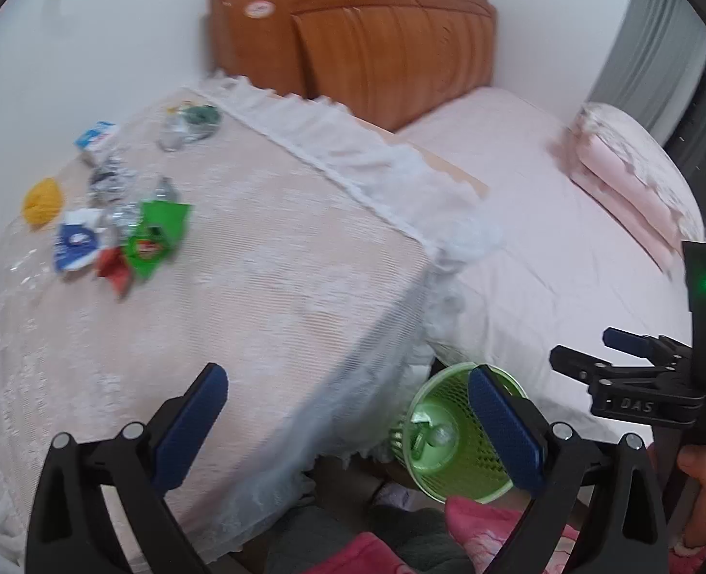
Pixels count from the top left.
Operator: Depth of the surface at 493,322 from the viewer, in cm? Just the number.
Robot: 57.5
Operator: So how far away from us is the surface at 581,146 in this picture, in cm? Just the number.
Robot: 78.1
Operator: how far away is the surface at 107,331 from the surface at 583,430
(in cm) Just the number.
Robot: 86.3
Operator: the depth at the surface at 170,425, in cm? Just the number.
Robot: 6.7
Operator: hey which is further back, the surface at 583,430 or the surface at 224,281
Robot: surface at 583,430
